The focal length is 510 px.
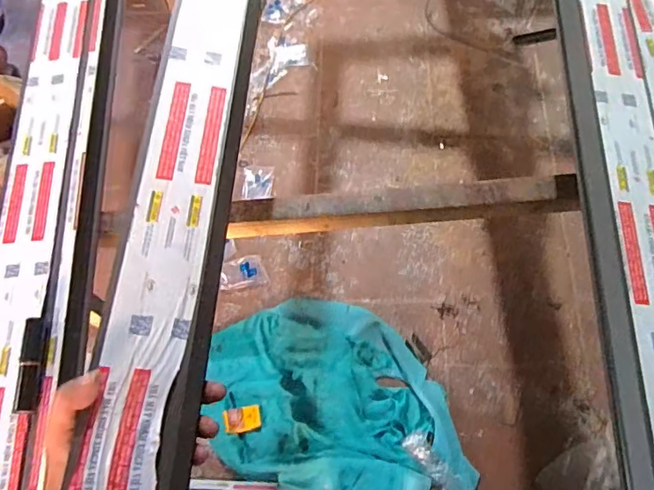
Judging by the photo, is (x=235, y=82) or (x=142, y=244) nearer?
(x=142, y=244)

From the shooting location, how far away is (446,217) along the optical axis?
753 mm

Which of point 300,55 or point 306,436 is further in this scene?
point 300,55

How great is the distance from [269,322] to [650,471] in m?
1.14

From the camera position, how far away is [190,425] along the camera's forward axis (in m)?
0.44

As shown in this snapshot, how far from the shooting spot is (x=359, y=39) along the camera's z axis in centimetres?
196.8

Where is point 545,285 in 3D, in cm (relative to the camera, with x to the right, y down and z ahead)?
(67.4, 12.6, 153.3)

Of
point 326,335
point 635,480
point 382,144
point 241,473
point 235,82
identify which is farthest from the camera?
point 382,144

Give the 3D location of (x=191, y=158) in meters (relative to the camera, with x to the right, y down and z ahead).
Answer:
(-0.135, -0.086, 0.525)

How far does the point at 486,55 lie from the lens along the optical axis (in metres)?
1.90

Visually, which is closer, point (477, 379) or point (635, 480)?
point (635, 480)

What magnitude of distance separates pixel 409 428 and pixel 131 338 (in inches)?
42.37

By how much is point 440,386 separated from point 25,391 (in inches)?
41.35

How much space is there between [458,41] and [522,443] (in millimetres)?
1430

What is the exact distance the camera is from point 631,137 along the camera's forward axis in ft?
1.93

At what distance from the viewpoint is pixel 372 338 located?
146.6 cm

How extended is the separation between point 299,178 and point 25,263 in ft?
3.70

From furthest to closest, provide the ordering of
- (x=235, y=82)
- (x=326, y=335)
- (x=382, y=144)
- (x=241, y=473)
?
(x=382, y=144), (x=326, y=335), (x=241, y=473), (x=235, y=82)

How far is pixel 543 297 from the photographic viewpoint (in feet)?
4.79

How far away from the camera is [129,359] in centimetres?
44.1

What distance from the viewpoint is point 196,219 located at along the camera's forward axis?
0.50 metres

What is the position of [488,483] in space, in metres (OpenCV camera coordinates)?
(0.427, 0.629, 1.309)

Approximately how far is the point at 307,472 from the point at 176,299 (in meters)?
1.03
